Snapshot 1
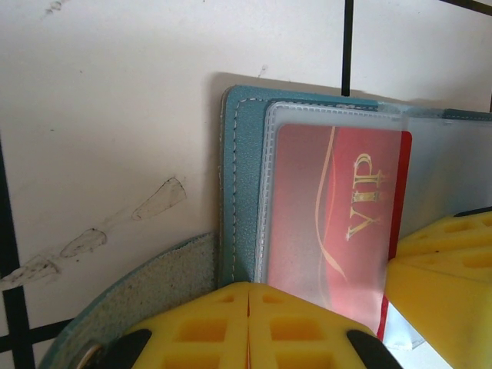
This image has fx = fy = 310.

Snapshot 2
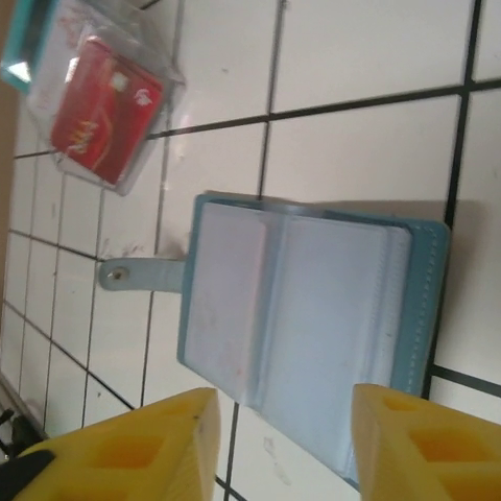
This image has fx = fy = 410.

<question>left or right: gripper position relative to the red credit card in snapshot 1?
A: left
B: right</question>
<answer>A</answer>
